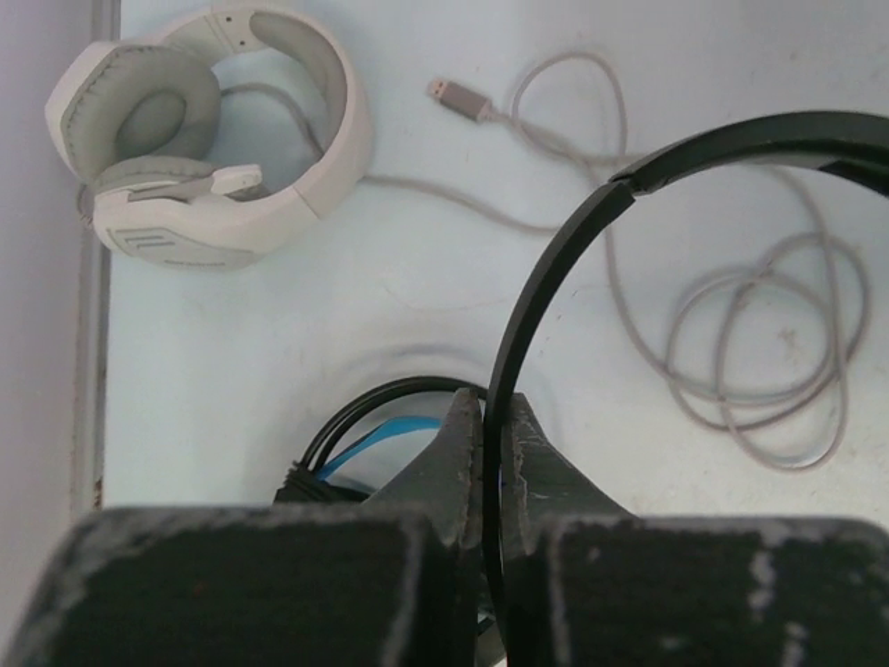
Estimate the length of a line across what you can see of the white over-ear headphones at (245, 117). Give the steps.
True size ≈ 18.4 cm
Edge pixels: (92, 191), (352, 67)
Size in the image = √((352 - 92)² + (191 - 67)²) = 288 px
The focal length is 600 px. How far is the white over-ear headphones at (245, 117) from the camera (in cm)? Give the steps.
Depth = focal length × true size / size in the image = 600 × 18.4 / 288 = 38.3 cm
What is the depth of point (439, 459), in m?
0.099
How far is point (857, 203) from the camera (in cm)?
37.7
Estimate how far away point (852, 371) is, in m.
0.366
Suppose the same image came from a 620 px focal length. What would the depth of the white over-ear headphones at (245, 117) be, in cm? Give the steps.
Depth = focal length × true size / size in the image = 620 × 18.4 / 288 = 39.6 cm
